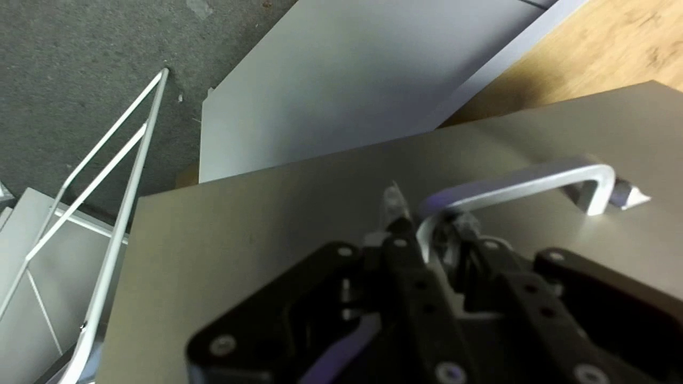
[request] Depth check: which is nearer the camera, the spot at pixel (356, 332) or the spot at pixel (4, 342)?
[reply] the spot at pixel (356, 332)
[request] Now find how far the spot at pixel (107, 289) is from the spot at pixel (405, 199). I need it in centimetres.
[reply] 46.5 centimeters
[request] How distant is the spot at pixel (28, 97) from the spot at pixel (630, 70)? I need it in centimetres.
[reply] 138.1 centimeters
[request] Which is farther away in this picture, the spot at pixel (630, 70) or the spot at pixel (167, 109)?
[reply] the spot at pixel (167, 109)
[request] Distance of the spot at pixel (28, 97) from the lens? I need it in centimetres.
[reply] 110.1 centimeters
